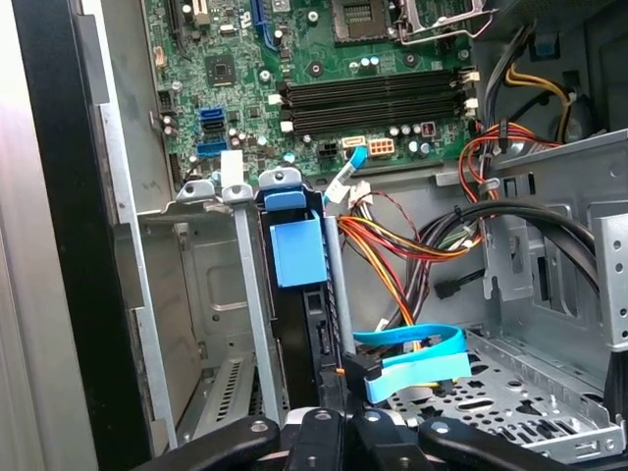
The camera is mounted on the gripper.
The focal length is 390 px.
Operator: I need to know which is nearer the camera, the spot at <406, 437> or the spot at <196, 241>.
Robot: spot at <406, 437>
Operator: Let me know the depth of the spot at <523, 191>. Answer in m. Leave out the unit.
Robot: 0.271
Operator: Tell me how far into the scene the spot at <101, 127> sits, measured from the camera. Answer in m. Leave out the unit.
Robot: 0.141
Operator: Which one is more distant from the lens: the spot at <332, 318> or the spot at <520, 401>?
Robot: spot at <520, 401>
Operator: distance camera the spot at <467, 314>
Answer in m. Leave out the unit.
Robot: 0.332
